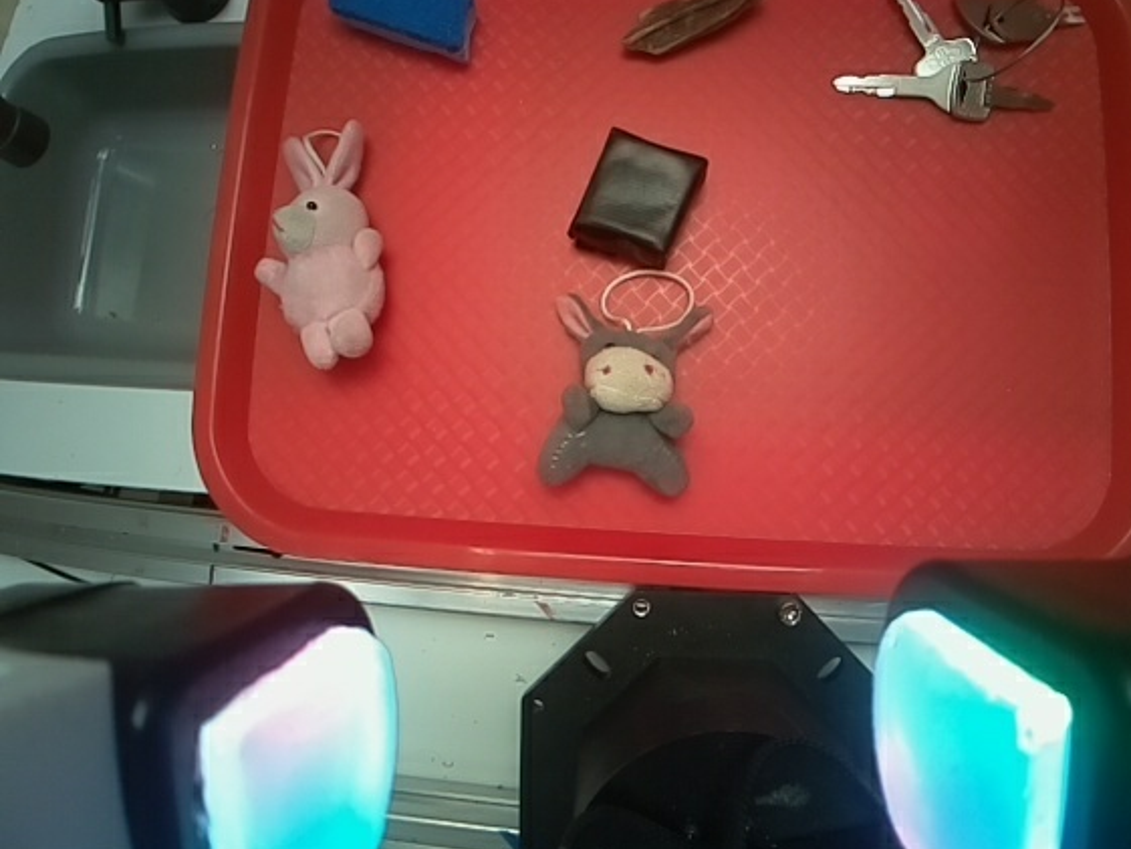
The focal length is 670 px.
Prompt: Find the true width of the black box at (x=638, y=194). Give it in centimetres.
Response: 4.1 centimetres.

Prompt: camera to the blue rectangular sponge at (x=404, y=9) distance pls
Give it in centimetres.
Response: 29.5 centimetres.

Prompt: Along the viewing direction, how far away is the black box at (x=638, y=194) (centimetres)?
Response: 27.5 centimetres.

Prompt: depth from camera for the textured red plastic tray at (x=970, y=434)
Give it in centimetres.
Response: 28.2 centimetres.

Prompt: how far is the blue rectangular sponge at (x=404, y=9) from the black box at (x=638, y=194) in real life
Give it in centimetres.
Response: 14.2 centimetres.

